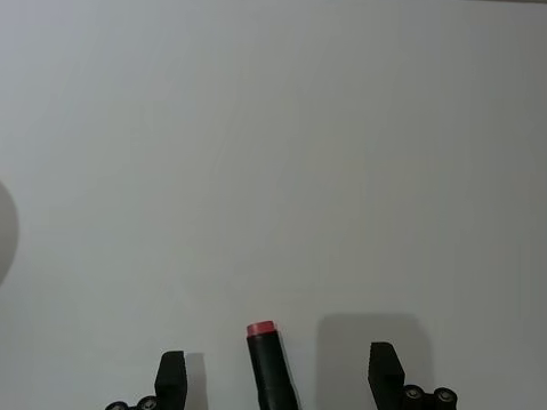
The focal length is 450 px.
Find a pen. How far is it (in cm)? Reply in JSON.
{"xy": [272, 383], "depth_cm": 18.4}
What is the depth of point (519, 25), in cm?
28.8
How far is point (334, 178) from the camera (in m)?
0.248
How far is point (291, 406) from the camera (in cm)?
18.2
